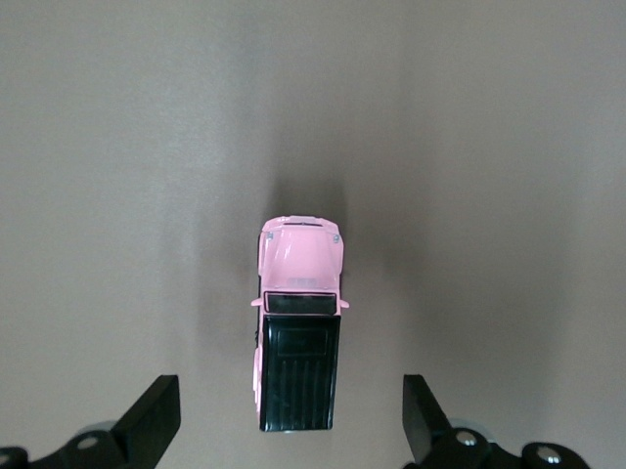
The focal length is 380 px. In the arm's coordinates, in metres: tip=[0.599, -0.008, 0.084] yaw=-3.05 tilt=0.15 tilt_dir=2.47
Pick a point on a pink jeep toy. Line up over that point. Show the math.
Pink jeep toy: at (300, 303)
Spot straight below the gripper: (288, 337)
Gap right in the image ≈ 0.007 m
Gap up in the image ≈ 0.015 m
Image right, in the arm's axes = (cos(yaw), sin(yaw)) = (cos(-3.05), sin(-3.05)) = (-0.996, -0.091)
Image up, in the arm's axes = (-sin(yaw), cos(yaw)) = (0.091, -0.996)
Move = gap right × image right + gap up × image up = 0.007 × (-0.996, -0.091) + 0.015 × (0.091, -0.996) = (-0.006, -0.016) m
Target = tip + move = (0.599, -0.008) + (-0.006, -0.016) = (0.593, -0.024) m
Distance to move = √((-0.006)² + (-0.016)²) = 0.017 m
Lined up already (within 0.02 m)? 0.017 < 0.02, so yes
